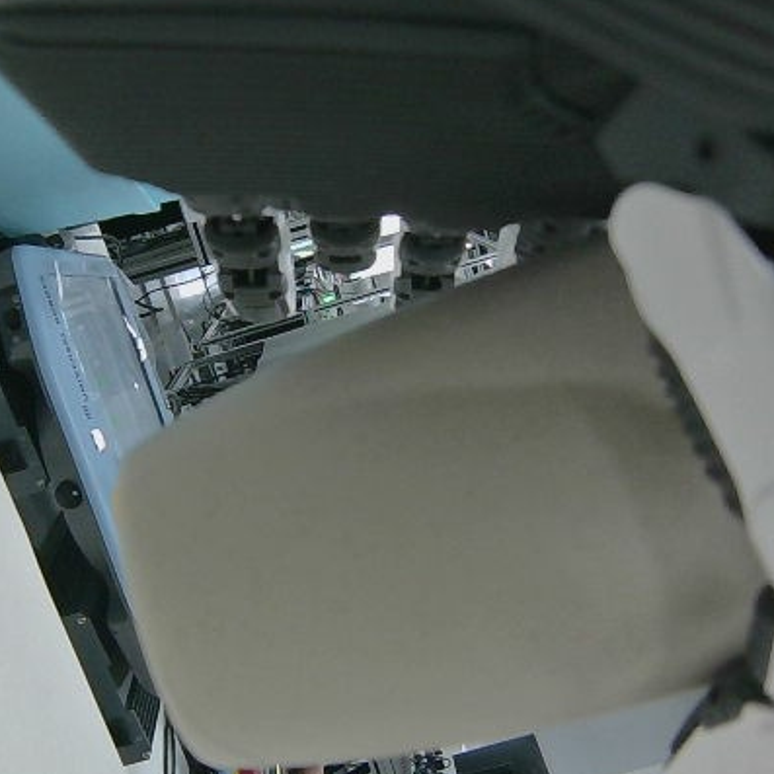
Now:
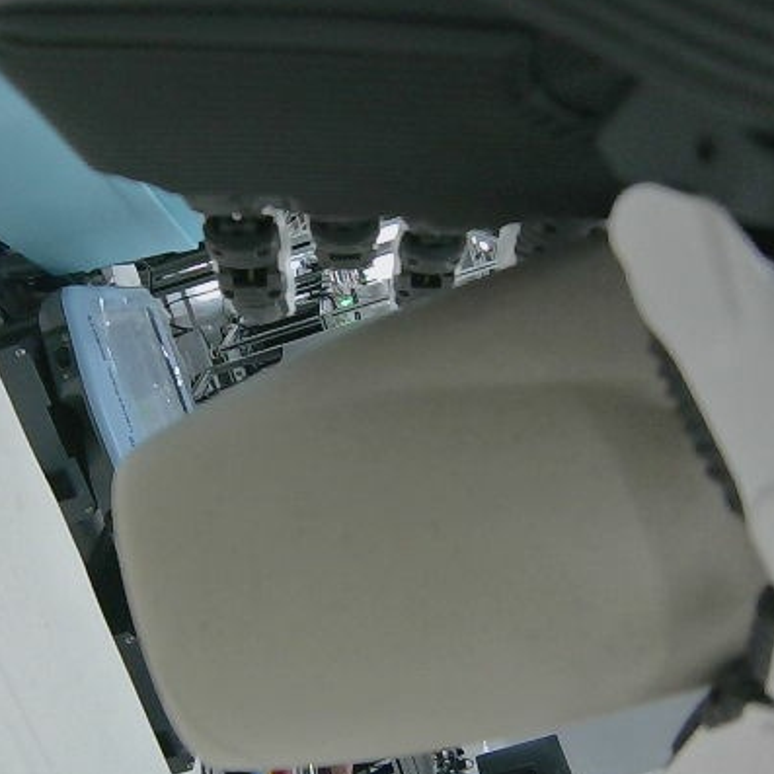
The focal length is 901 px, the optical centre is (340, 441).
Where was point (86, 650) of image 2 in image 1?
[28, 628]
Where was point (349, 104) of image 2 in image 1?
on the gripper
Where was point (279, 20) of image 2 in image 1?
on the gripper
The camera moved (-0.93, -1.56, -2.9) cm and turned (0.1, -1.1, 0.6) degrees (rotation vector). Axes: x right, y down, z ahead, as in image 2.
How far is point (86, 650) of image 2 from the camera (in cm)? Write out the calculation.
Same point in image 1: (28, 628)
Lens distortion: small
With the camera's turn undone = (28, 628) rotated by (-0.1, 1.1, -0.6) degrees = (49, 632)
Disparity in x = 49 - 86 = -37 px
Pixels from centre = 49 - 340 = -291 px
Depth = (focal length * move right - pixels from centre * move ahead) / disparity = (901 * (-0.93) - (-291) * (-2.9)) / (-37) = (-837.93 - 843.9) / (-37) = -1681.83 / (-37) = 45.5 cm
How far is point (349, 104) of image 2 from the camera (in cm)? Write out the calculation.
Same point in image 1: it moves with the camera, so can't triangulate
Estimated depth ~ 7.8 cm
